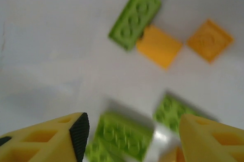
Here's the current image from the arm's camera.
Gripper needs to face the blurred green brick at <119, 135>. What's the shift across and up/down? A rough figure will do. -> Left: 1 centimetre, down: 8 centimetres
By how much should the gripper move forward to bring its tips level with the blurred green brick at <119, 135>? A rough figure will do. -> 6 centimetres
